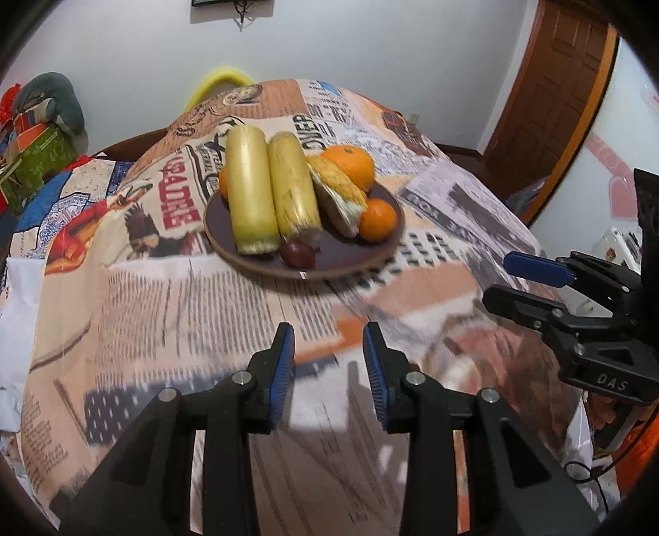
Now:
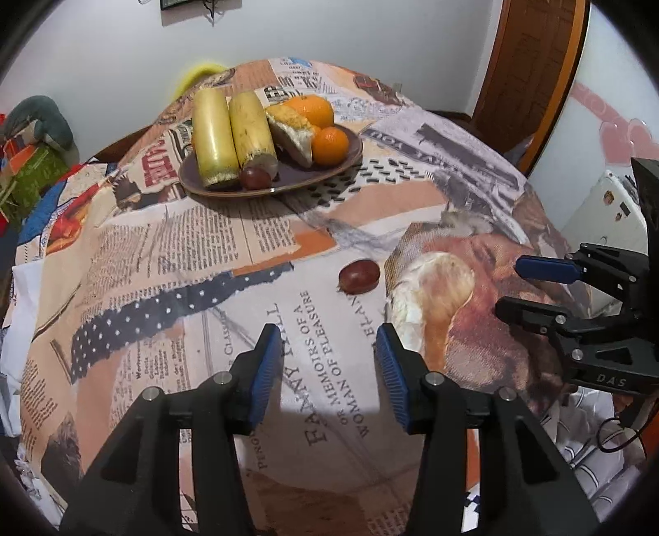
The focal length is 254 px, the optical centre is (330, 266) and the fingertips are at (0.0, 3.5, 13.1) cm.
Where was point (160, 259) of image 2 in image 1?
[191, 335]
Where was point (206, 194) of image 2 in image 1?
[242, 263]
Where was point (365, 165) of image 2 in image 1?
[405, 240]
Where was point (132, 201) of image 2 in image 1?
[148, 245]
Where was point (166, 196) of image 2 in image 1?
[189, 247]
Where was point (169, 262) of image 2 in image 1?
[202, 342]
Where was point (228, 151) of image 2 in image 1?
[268, 214]
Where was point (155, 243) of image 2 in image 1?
[181, 310]
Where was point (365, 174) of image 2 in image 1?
[405, 253]
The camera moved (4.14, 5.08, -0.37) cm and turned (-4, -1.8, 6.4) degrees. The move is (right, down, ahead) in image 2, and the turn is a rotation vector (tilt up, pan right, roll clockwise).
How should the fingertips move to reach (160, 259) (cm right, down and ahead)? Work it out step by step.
Match in image 1: (191, 335)
Lens distortion: too large to triangulate
Depth by eye ≈ 15.9 cm
Right of the camera ≈ -12.7 cm
Down from the camera ≈ -0.5 cm
From the fingertips = (right, down, depth) - fingertips = (-12.7, -0.5, 15.9) - (0.0, 3.5, 13.1) = (-12.7, -4.0, 2.8) cm
Between the fingers? no
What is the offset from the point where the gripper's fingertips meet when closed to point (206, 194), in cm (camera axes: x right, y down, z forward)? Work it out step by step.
Match in image 1: (242, 263)
Lens distortion: too large to triangulate
Depth by eye ≈ 18.3 cm
Right of the camera ≈ -10.0 cm
Down from the camera ≈ -5.8 cm
From the fingertips = (right, down, depth) - fingertips = (-10.0, -5.8, 18.3) - (0.0, 3.5, 13.1) = (-10.0, -9.3, 5.2) cm
Between the fingers? no
